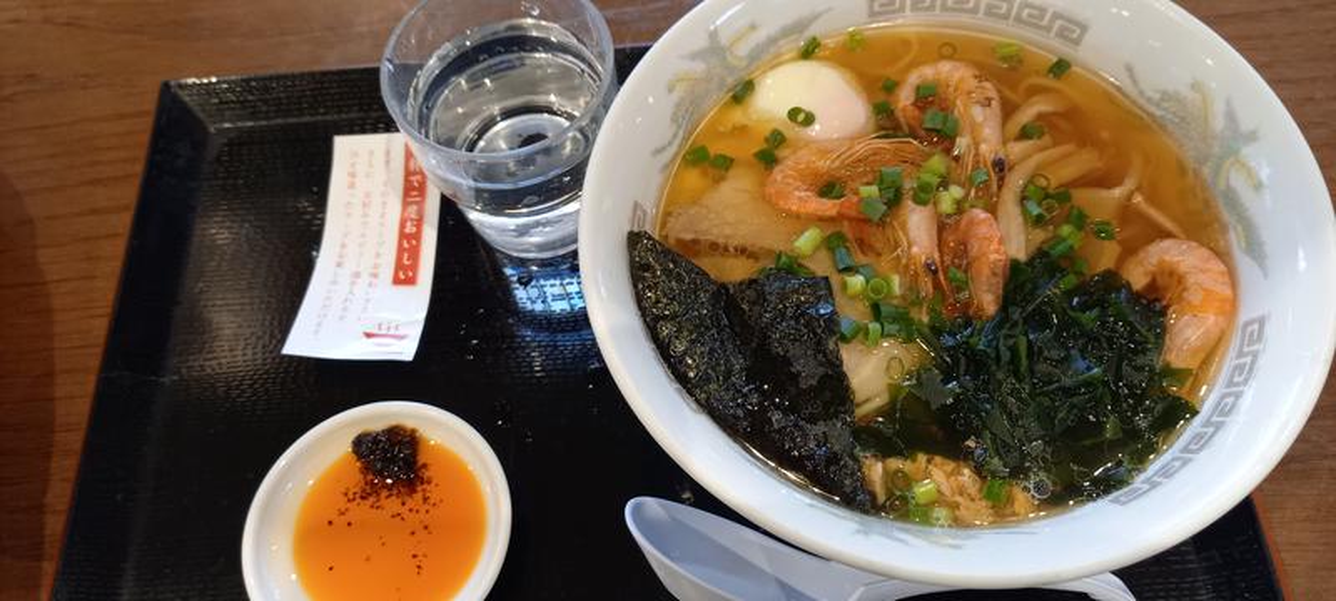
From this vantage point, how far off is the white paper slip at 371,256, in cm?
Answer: 36.8 centimeters
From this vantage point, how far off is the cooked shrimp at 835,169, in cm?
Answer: 32.7 centimeters
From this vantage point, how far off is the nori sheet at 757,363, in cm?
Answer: 28.6 centimeters
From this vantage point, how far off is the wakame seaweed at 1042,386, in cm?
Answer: 28.8 centimeters
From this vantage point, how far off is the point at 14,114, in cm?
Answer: 42.6 centimeters
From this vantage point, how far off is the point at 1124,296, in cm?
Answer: 29.7 centimeters
